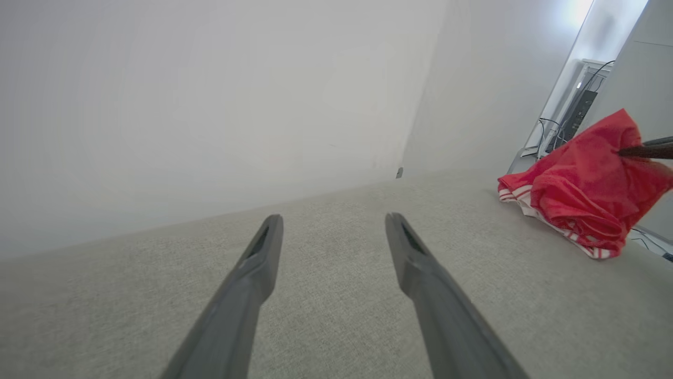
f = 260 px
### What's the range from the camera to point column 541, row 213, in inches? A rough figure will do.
15 in

